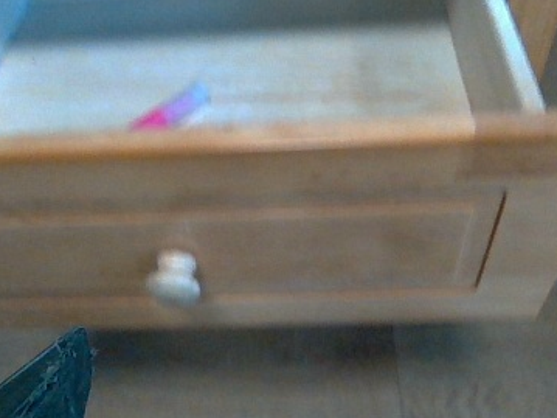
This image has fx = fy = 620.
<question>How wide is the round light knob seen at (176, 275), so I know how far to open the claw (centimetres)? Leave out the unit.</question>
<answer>2.3</answer>
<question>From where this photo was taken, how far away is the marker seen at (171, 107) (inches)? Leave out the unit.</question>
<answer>15.6</answer>
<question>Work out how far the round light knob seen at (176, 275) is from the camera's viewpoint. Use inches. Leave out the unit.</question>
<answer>12.0</answer>
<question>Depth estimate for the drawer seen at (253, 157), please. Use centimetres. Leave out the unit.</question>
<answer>25.2</answer>
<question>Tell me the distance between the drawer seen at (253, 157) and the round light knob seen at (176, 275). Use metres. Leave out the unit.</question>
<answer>0.085</answer>
